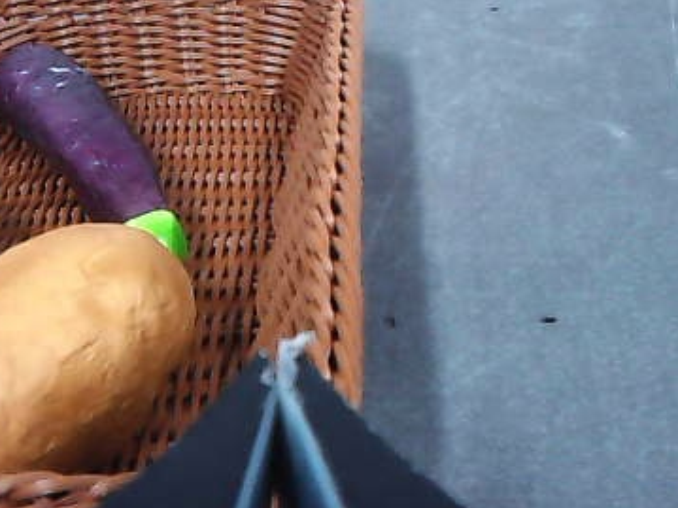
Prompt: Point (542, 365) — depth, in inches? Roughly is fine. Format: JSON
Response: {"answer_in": 11}

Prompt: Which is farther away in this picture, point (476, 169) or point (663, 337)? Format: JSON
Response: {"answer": "point (476, 169)"}

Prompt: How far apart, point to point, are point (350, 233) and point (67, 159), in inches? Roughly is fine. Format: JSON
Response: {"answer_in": 5}

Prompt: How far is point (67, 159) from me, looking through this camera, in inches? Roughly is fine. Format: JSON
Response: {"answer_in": 12}

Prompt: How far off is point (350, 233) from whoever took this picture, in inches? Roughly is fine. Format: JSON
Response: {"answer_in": 9}

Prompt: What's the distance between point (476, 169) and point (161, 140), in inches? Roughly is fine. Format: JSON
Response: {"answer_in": 5}

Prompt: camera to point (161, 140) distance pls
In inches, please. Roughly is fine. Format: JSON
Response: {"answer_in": 15}

